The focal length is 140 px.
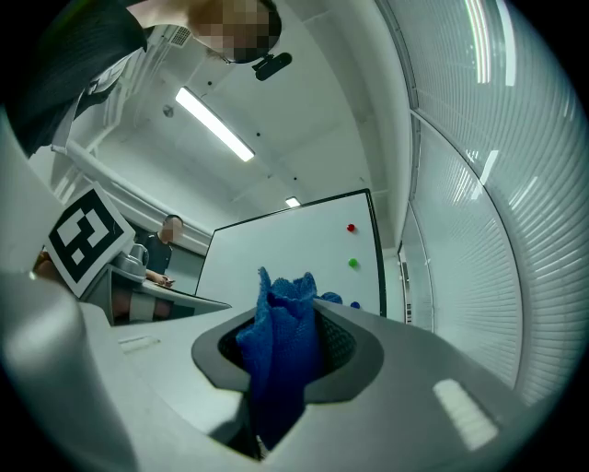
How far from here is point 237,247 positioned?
0.86 m

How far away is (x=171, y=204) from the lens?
6.992 ft

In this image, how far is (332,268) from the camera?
49.3 centimetres

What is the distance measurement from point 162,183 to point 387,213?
4.93 metres

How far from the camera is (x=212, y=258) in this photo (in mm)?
995

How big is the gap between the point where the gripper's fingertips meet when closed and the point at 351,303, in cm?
40.5

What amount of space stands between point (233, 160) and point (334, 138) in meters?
1.87

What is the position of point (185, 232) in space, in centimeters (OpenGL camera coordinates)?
(-186.8, -1.8, -218.6)

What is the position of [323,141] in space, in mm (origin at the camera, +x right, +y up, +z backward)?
(570, 1474, -2003)

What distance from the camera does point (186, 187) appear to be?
7.772ft

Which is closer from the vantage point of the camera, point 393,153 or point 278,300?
point 278,300

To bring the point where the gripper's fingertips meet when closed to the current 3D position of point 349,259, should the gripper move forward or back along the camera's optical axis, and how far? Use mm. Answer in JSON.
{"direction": "forward", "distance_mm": 364}

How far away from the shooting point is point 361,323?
6.5 cm

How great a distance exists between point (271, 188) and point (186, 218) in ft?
5.88

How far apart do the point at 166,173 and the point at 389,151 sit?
12.426 feet

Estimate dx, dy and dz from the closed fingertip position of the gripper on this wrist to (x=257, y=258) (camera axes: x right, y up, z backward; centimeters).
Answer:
(-16.2, -9.1, -62.4)

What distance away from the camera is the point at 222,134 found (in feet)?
4.78

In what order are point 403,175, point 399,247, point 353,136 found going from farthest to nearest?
point 399,247, point 353,136, point 403,175

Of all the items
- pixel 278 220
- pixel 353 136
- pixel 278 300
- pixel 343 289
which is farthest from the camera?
pixel 353 136

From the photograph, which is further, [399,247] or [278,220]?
[399,247]

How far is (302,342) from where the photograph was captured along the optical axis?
77 millimetres

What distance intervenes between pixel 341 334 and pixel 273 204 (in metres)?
3.48

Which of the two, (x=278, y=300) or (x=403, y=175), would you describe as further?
(x=403, y=175)

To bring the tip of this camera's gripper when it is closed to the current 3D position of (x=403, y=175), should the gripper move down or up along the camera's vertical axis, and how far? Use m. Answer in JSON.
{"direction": "up", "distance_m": 0.736}

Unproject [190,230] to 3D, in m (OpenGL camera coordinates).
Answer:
(-1.773, 0.033, -2.229)

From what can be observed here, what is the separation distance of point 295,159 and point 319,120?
2.627 feet

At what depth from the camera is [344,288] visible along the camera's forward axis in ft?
1.45
